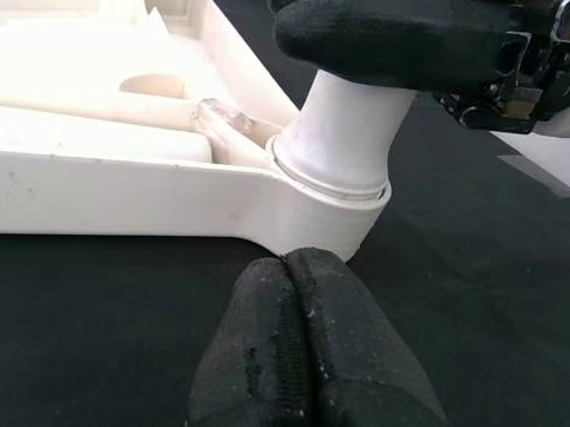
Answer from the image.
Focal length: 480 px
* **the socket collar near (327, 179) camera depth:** 19 cm
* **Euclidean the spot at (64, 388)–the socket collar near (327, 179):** 12 cm
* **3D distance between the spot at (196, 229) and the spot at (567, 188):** 33 cm
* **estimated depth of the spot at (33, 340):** 15 cm
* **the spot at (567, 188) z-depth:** 40 cm
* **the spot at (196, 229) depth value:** 20 cm
